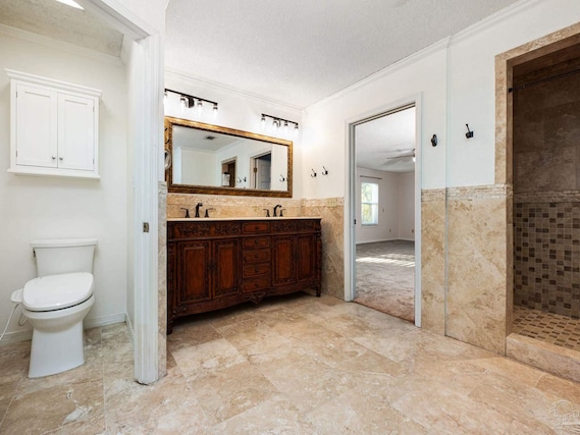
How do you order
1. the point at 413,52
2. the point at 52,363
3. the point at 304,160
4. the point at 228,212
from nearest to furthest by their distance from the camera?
the point at 52,363 → the point at 413,52 → the point at 228,212 → the point at 304,160

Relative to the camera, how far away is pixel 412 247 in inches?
316

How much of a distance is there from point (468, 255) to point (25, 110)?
11.3 ft

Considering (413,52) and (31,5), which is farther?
(413,52)

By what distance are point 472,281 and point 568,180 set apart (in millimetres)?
1378

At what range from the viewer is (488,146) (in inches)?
82.1

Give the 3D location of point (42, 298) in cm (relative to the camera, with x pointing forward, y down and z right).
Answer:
(159, 48, -146)

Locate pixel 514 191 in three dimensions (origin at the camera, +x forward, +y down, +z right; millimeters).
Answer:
(2875, -264, 2234)

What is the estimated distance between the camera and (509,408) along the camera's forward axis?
4.78 feet

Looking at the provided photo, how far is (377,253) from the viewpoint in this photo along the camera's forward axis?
6788mm

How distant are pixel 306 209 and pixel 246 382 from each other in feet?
7.76

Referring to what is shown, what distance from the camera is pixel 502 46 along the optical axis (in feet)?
6.68

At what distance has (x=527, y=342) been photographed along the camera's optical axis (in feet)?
6.34

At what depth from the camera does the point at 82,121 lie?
84.0 inches

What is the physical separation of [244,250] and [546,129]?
3.01 meters

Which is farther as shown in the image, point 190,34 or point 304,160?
point 304,160

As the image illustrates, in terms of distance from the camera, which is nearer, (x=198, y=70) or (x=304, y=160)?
(x=198, y=70)

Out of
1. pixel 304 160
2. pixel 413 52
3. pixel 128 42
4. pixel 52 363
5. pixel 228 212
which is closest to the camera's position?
pixel 52 363

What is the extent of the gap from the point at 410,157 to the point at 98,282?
272 inches

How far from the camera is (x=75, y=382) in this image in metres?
1.59

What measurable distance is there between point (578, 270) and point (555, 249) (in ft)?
0.74

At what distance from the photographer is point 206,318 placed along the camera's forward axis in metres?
2.59

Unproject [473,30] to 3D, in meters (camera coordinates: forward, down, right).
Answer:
(2.15, -1.41, 1.37)
